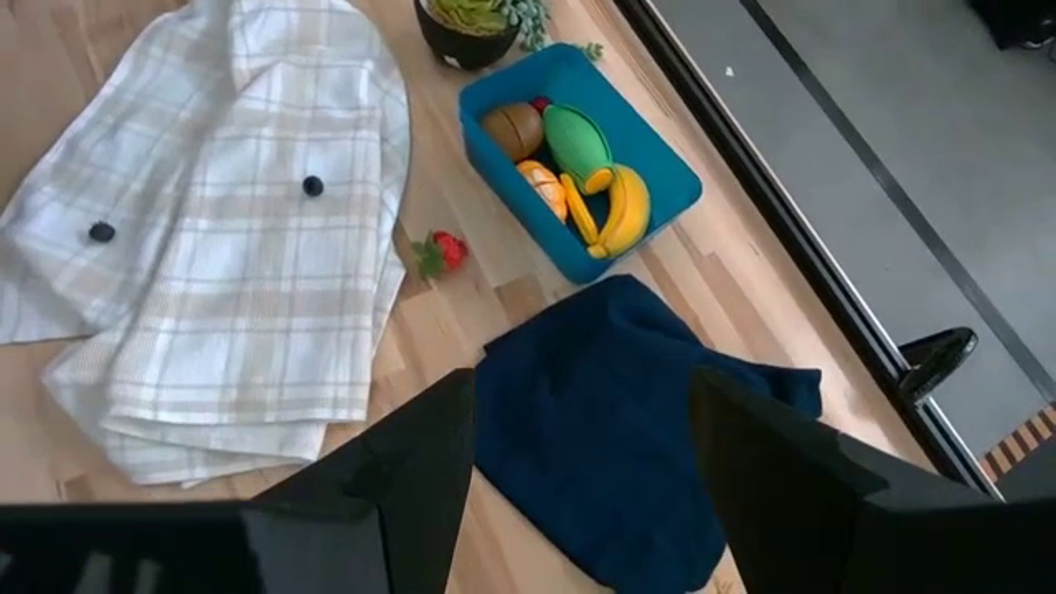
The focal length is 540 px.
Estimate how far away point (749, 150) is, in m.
0.531
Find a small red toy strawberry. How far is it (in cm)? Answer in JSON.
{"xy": [441, 253], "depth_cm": 41.3}
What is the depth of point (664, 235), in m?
0.492
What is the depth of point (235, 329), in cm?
37.4
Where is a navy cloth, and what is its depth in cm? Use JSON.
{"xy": [584, 446], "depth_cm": 40.0}
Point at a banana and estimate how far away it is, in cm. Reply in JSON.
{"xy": [624, 228], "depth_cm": 44.9}
